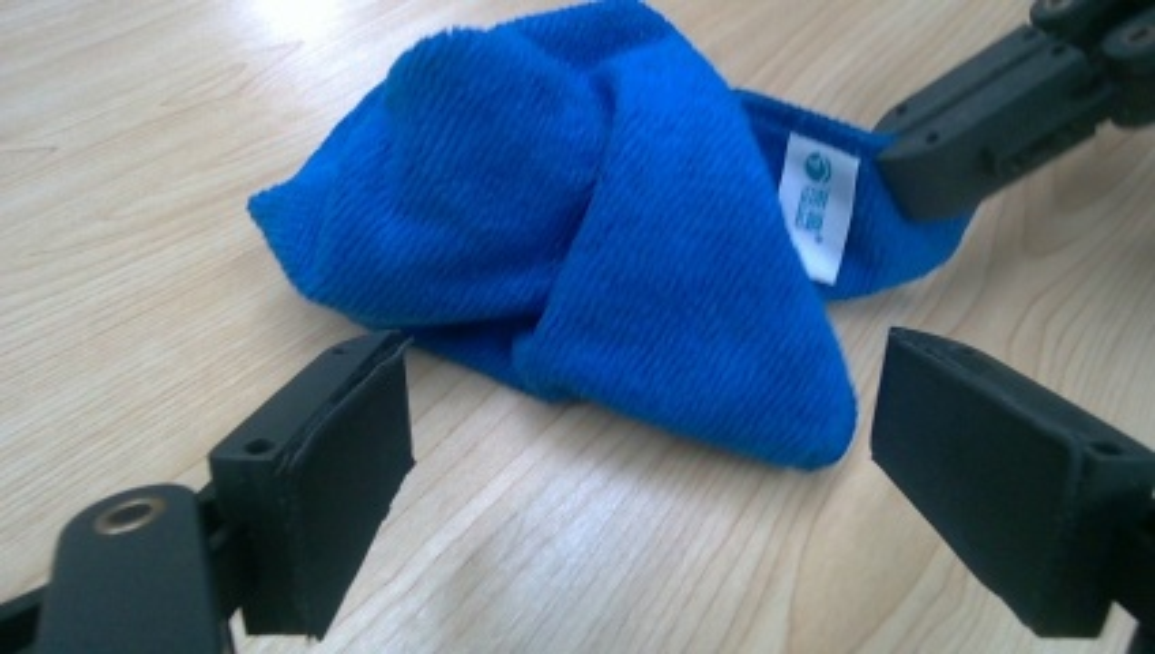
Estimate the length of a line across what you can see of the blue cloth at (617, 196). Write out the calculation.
Real span ~ 9.4 cm
Endpoints: (515, 386), (695, 53)
Apparent span = sqrt((695 - 515)**2 + (386 - 53)**2) = 379 px
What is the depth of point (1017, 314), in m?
0.171
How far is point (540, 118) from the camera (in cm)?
12.4
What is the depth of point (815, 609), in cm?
12.5
